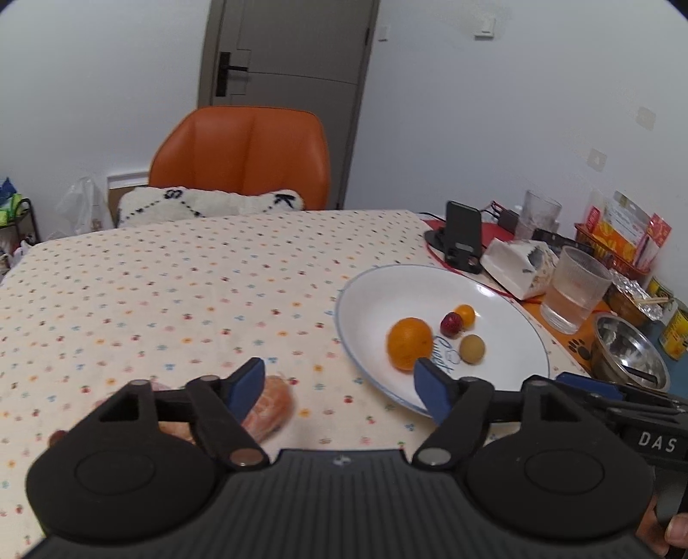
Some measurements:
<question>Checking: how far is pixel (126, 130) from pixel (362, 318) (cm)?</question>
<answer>161.1 centimetres</answer>
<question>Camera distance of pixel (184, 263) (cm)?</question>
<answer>35.8 centimetres</answer>
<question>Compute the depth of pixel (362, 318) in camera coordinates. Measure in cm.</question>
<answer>29.4 centimetres</answer>
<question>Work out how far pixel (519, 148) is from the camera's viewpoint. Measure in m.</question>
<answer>0.820 metres</answer>
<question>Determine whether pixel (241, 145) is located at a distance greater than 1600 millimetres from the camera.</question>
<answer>no</answer>
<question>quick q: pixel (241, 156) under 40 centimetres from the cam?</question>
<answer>no</answer>
